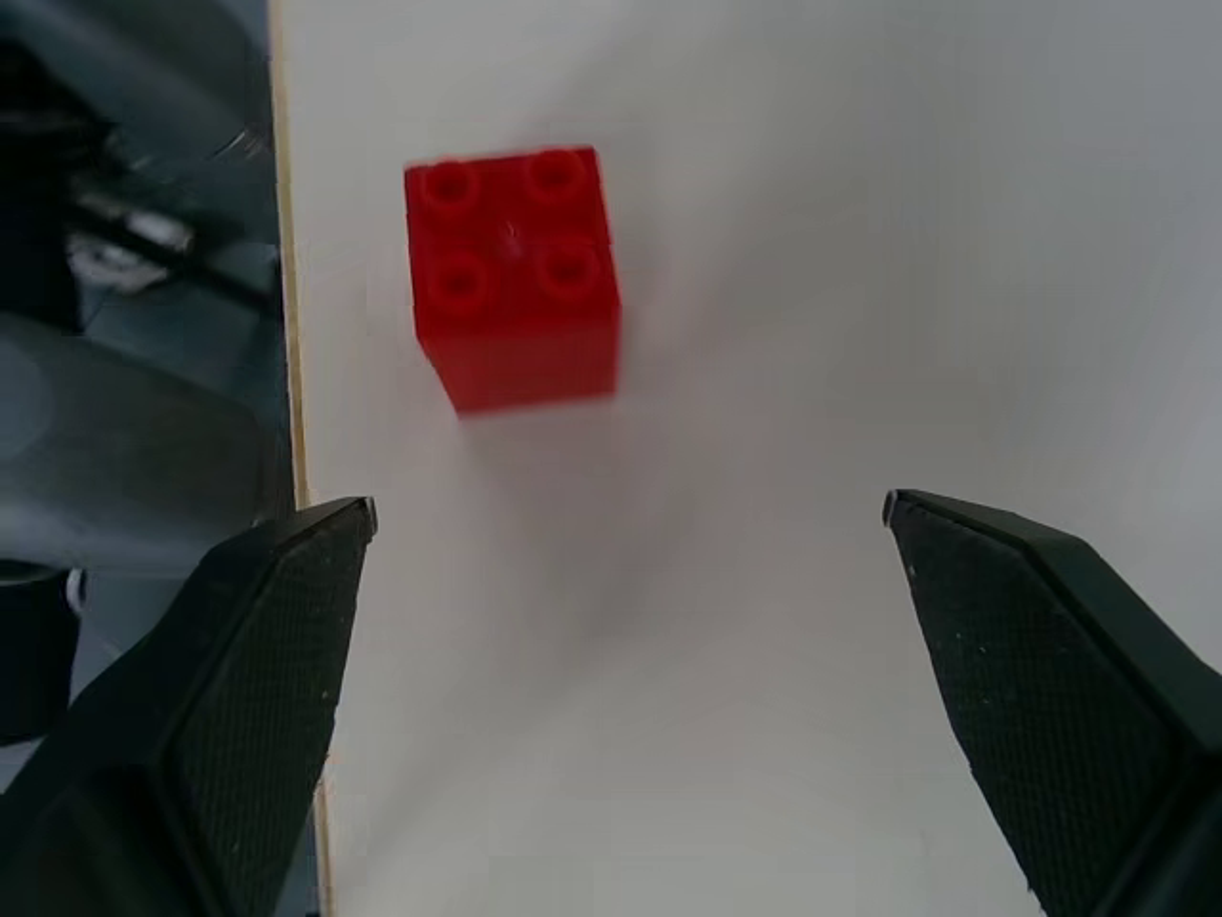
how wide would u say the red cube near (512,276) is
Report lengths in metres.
Maybe 0.030 metres.

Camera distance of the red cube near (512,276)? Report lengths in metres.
It's 0.113 metres away.

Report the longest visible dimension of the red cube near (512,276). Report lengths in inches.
close to 1.8 inches

